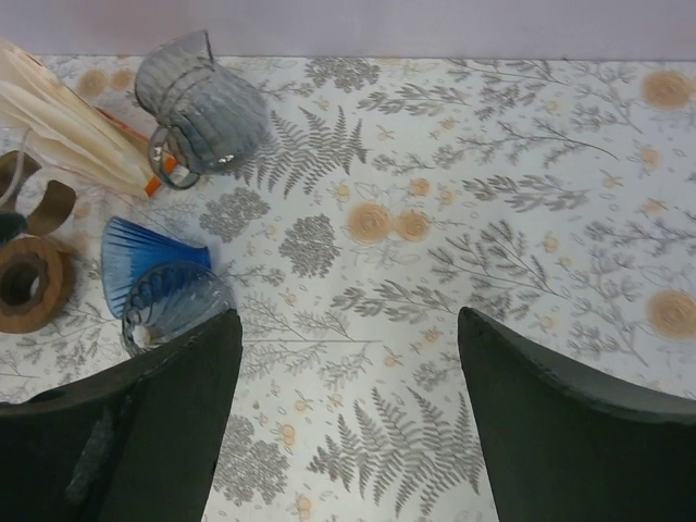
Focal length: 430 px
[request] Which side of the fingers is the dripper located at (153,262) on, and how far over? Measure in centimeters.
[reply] Left by 17.2 centimeters
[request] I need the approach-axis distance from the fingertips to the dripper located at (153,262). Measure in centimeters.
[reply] Approx. 16.2 centimeters
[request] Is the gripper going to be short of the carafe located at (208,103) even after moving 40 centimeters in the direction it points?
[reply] Nope
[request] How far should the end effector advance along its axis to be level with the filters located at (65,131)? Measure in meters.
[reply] Approx. 0.261 meters
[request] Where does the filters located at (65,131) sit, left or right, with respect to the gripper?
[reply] Left
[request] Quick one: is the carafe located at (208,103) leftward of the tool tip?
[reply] Yep
